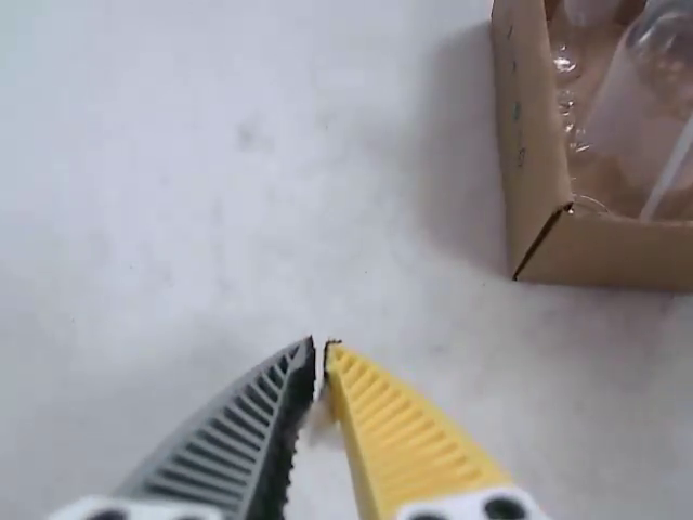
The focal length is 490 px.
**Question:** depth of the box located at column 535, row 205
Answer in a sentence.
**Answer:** The distance from the camera to the box located at column 535, row 205 is 160 millimetres.

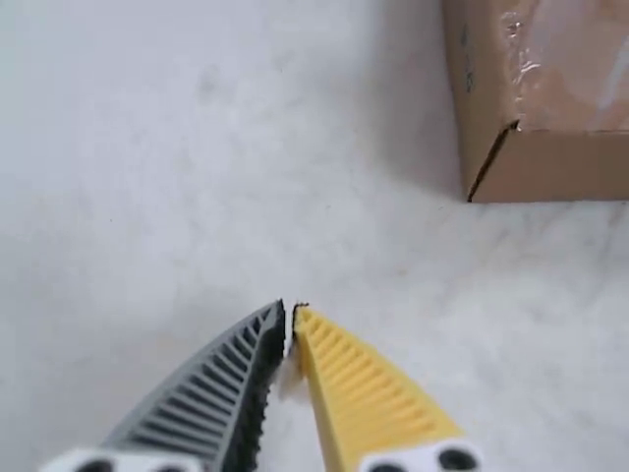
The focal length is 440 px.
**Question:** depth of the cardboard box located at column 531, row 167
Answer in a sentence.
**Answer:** The distance from the camera to the cardboard box located at column 531, row 167 is 147 millimetres.

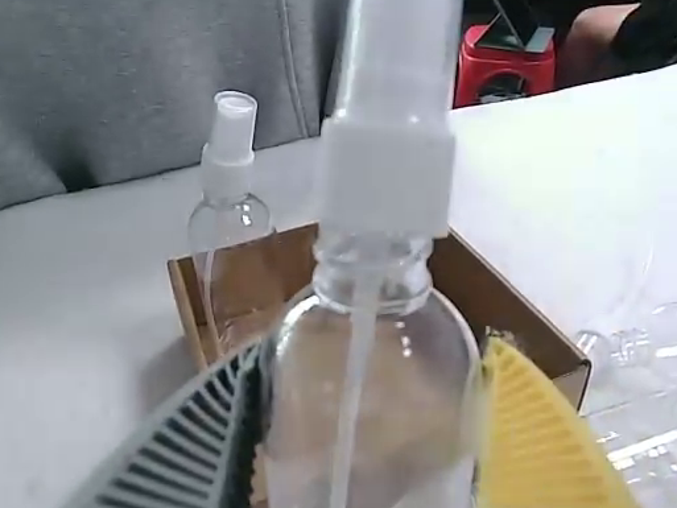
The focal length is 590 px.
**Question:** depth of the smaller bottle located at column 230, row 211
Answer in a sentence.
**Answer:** The distance from the camera to the smaller bottle located at column 230, row 211 is 274 millimetres.

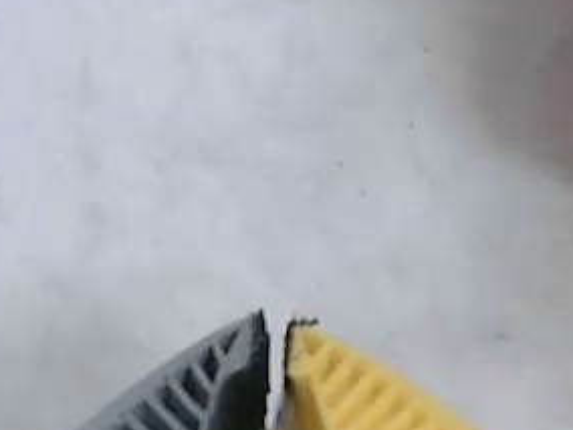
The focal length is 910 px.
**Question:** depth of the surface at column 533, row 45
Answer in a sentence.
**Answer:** The distance from the camera to the surface at column 533, row 45 is 195 millimetres.

